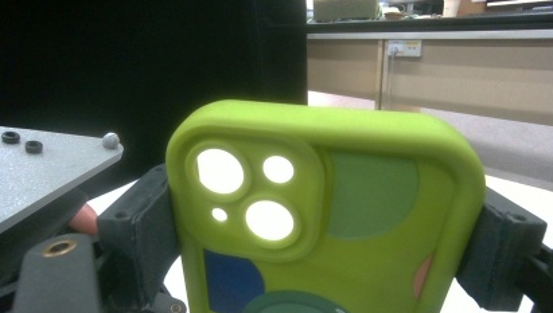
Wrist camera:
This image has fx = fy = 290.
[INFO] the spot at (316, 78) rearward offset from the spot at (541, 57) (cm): 79.7
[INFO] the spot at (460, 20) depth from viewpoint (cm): 91.8
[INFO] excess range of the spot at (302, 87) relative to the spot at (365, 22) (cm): 33.5
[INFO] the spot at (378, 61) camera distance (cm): 162.9
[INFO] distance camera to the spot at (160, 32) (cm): 114.7
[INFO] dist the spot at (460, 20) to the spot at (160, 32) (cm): 106.5
